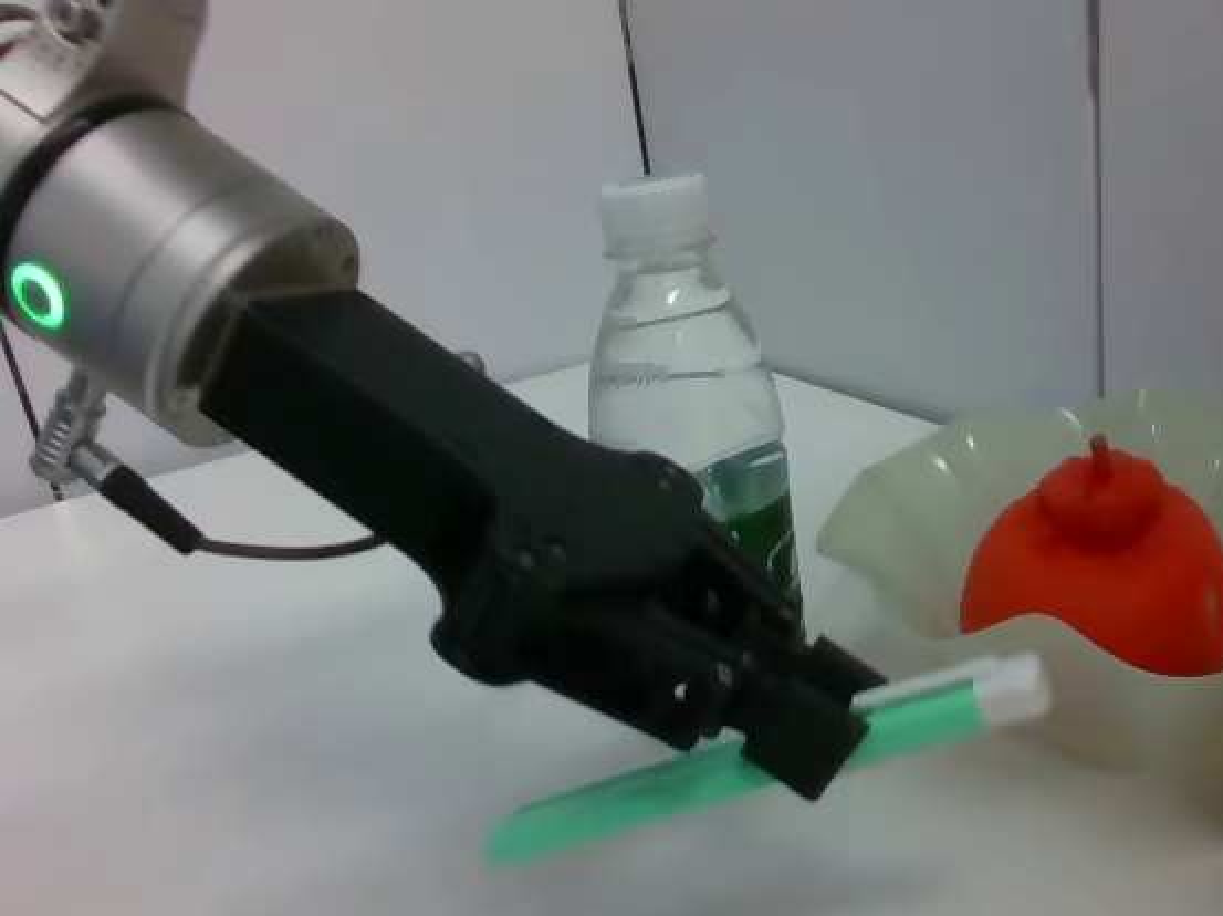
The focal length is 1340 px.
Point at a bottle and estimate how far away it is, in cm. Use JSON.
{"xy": [686, 401], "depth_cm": 38.7}
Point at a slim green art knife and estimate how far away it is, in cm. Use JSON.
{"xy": [596, 808], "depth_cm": 32.8}
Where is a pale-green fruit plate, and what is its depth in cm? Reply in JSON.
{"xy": [927, 509], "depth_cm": 49.3}
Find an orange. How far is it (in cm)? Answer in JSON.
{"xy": [1098, 567], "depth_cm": 41.5}
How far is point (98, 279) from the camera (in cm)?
28.1
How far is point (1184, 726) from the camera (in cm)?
36.7
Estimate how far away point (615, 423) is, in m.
0.394
